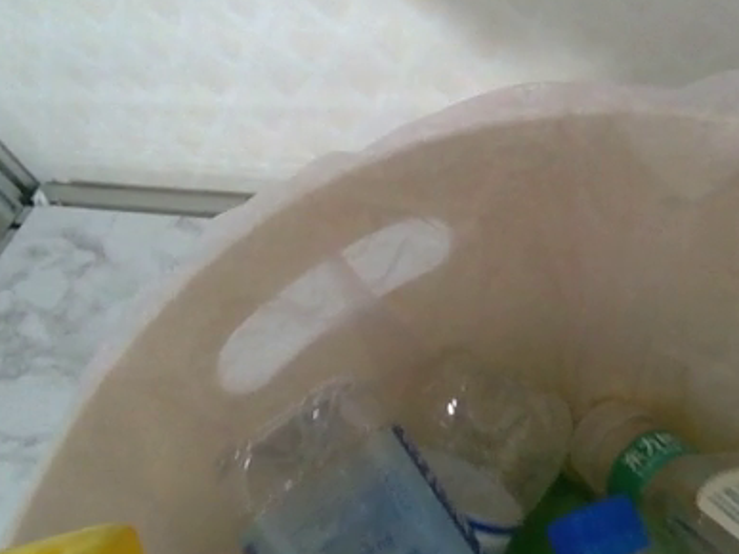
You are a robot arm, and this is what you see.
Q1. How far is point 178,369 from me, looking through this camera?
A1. around 223 millimetres

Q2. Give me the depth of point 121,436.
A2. around 210 millimetres

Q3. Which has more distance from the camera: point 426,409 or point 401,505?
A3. point 426,409

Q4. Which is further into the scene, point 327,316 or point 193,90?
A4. point 193,90

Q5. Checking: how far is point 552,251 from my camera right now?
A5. around 250 millimetres

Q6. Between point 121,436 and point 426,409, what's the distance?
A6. around 111 millimetres

